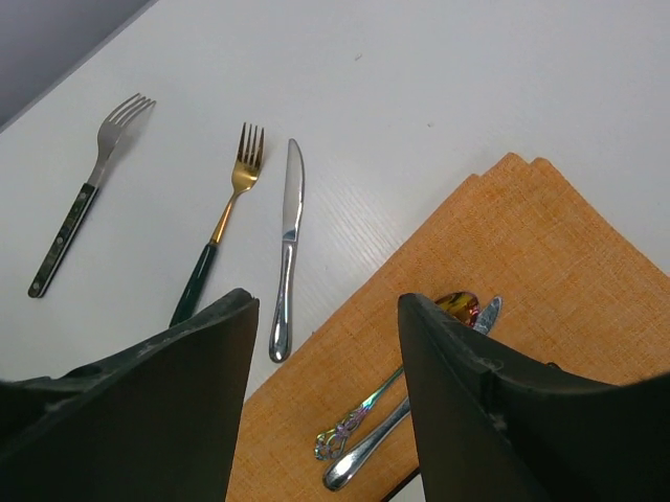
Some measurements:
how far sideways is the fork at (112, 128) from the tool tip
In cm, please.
Left by 20.2 cm
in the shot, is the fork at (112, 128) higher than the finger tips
Yes
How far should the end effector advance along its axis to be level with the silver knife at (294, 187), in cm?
18.5 cm
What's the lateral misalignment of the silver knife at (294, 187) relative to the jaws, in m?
Left by 0.030 m
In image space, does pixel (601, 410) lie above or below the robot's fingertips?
Below
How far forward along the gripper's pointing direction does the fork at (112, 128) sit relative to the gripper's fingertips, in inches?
9.7 in
